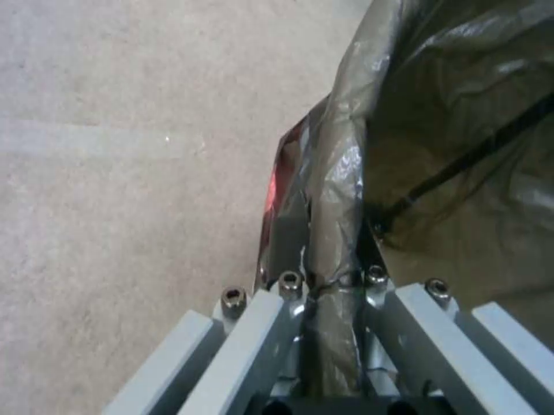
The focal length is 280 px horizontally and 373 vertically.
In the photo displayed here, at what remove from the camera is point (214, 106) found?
1.899 ft

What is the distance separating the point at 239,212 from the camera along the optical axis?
0.504m

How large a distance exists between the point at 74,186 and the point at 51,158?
46mm

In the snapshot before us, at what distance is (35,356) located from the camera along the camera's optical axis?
0.316m

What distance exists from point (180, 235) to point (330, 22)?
2.496 feet

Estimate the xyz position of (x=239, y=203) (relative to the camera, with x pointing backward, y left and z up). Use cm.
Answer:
(-51.0, 6.4, 0.9)

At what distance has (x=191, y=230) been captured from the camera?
45.2 cm

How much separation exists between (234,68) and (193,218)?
1.046 ft

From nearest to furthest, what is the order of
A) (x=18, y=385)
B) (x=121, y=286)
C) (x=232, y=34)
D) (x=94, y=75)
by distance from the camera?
(x=18, y=385), (x=121, y=286), (x=94, y=75), (x=232, y=34)

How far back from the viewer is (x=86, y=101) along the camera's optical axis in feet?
1.532

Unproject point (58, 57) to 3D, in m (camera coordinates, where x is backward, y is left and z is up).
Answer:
(-0.478, 0.370, 0.196)

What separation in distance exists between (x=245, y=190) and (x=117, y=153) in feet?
0.709

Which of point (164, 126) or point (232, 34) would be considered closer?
point (164, 126)

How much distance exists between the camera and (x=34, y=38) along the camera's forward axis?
0.473 metres

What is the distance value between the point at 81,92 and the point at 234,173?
0.896 ft

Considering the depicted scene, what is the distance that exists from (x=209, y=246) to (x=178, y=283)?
0.066m

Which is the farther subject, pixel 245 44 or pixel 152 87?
pixel 245 44

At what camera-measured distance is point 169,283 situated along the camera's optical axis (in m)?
0.408

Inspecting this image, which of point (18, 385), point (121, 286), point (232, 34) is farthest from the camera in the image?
point (232, 34)

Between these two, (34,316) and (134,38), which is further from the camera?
(134,38)

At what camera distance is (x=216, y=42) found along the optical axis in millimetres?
656

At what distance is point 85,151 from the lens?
1.424ft

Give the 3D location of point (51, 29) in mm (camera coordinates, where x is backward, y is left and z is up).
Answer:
(-494, 395, 239)
